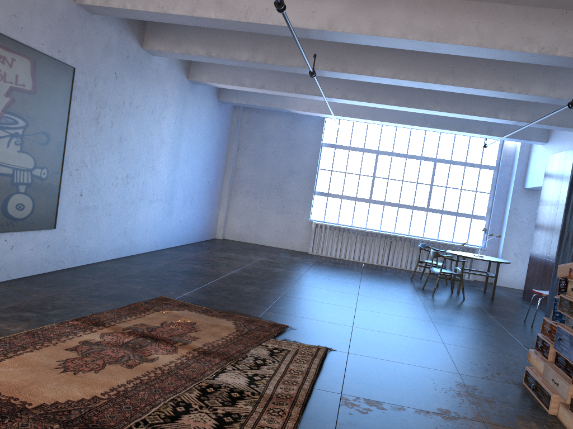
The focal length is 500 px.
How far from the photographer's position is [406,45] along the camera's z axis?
5936mm

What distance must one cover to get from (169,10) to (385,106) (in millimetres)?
4871

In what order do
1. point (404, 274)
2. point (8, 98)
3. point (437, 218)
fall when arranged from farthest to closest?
point (437, 218), point (404, 274), point (8, 98)

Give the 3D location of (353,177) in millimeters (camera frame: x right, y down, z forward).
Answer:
(1228, -1291, 13311)

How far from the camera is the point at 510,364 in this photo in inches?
215

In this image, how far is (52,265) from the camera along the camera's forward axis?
261 inches

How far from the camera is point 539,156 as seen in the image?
37.6 ft

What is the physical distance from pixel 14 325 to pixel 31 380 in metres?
1.30

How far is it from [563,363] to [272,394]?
8.40 feet

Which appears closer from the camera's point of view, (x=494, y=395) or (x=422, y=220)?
(x=494, y=395)

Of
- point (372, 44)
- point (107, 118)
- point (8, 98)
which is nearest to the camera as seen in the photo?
point (8, 98)

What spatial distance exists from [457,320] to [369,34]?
429 centimetres

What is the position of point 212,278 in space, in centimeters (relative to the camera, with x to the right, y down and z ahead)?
(-150, 84, 780)

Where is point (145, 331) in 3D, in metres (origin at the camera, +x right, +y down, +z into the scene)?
(-1.50, 0.99, 4.59)

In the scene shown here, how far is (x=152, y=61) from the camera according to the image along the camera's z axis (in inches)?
332

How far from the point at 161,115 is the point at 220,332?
18.1ft

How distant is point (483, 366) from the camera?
525 cm

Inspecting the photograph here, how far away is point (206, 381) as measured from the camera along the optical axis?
12.1ft

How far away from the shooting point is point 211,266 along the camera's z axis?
887 centimetres

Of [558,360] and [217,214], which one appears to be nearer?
[558,360]

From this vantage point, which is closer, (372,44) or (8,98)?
(8,98)

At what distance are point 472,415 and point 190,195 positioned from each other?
8.56 m

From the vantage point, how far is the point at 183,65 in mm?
9710
